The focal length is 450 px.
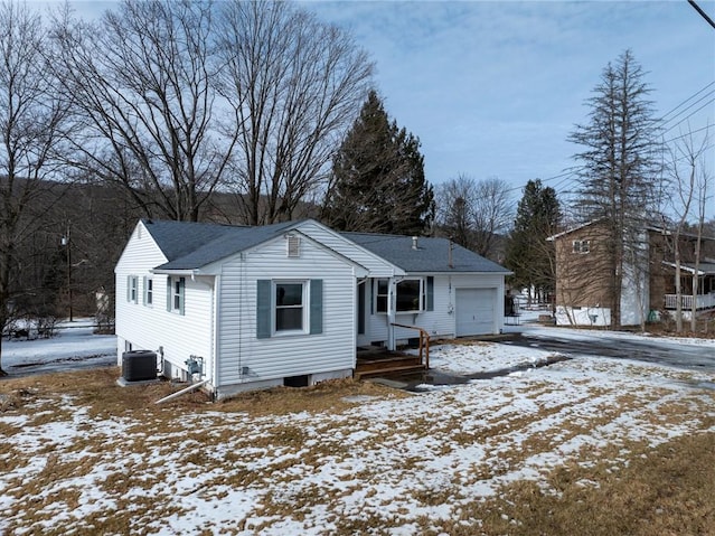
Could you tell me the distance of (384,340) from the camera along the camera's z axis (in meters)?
15.2

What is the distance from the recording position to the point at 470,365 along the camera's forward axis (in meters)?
12.9

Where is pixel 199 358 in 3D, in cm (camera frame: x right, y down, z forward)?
(-352, 202, 1011)

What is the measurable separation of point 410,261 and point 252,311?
855cm

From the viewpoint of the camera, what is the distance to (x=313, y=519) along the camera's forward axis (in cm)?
457

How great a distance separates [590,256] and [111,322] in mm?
31585

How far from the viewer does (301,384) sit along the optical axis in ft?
36.3

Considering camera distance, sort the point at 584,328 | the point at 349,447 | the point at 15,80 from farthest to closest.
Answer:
the point at 584,328
the point at 15,80
the point at 349,447

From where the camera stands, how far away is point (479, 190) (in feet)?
169

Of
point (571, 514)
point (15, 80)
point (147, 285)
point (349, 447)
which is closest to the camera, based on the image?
point (571, 514)

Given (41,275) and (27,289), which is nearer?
(27,289)

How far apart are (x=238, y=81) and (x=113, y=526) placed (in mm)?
26739

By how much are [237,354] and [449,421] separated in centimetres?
467

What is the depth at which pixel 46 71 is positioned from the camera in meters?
21.6

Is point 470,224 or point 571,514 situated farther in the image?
point 470,224

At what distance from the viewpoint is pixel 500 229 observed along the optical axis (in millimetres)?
50145

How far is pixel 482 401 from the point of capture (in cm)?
912

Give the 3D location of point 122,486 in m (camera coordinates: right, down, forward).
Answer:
(-2.75, 2.56, 5.31)

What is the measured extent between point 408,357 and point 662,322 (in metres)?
21.4

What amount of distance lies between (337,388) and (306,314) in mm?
1862

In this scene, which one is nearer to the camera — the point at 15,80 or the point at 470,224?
the point at 15,80

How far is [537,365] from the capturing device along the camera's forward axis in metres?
13.0

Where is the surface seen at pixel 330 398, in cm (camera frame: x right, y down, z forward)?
(-57, 277, 957)
